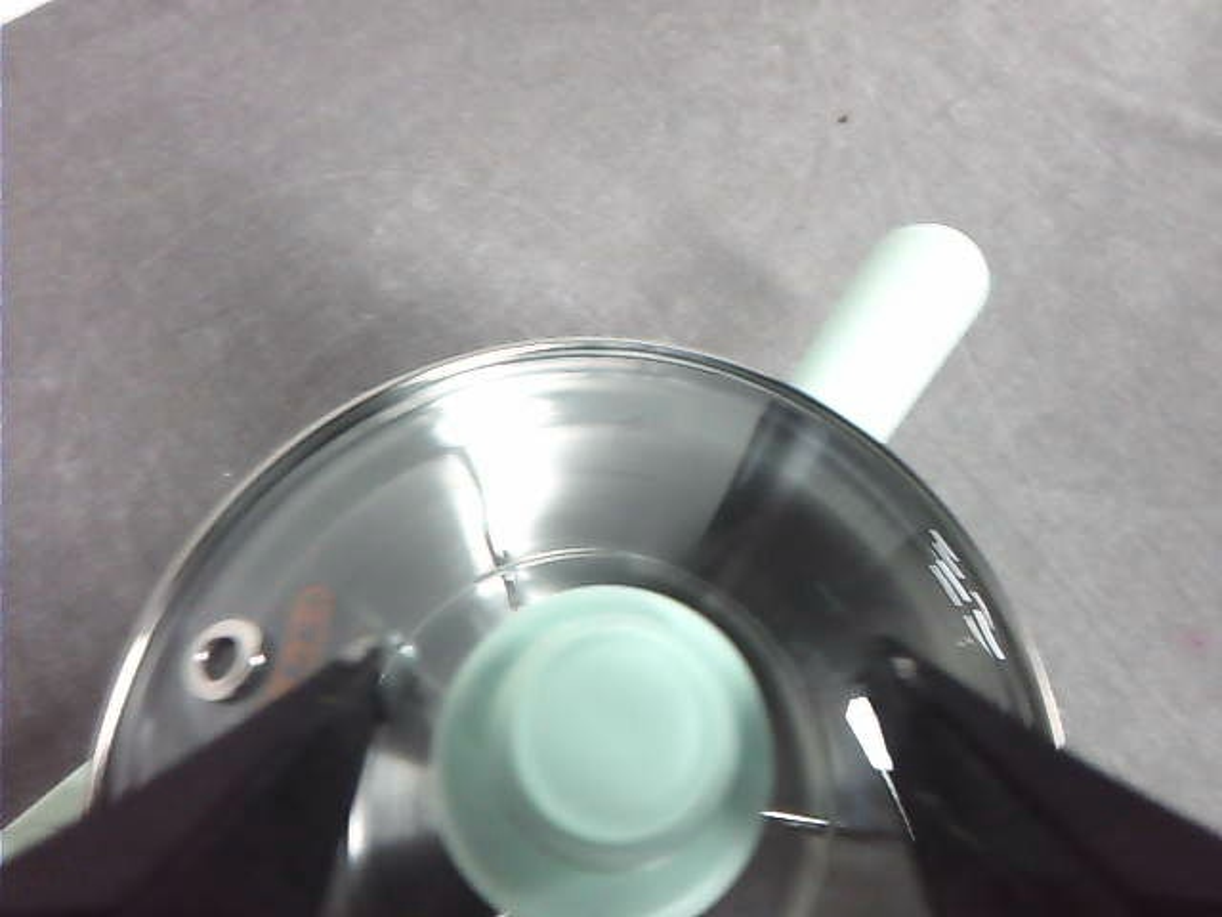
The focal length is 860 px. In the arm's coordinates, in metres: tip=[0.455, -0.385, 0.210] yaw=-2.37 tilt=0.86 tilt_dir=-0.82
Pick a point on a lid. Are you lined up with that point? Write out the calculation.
Lid: pixel (447, 520)
Where the gripper would land if lowered straight down: (632, 667)
Gap right in the picture ≈ -0.034 m
Gap up in the picture ≈ 0.034 m
Picture right, in the arm's axes = (cos(yaw), sin(yaw)) = (cos(-2.37), sin(-2.37)) = (-0.717, -0.697)
Picture up, in the arm's axes = (-sin(yaw), cos(yaw)) = (0.697, -0.717)
Move = gap right * picture right + gap up * picture up = -0.034 * (-0.717, -0.697) + 0.034 * (0.697, -0.717) = (0.048, -0.001) m
Goal = tip + move = (0.455, -0.385) + (0.048, -0.001) = (0.503, -0.386) m
Distance to move = sqrt(0.048^2 + (-0.001)^2) = 0.048 m
Lined up (within 0.02 m)? 0.048 >= 0.02, so no
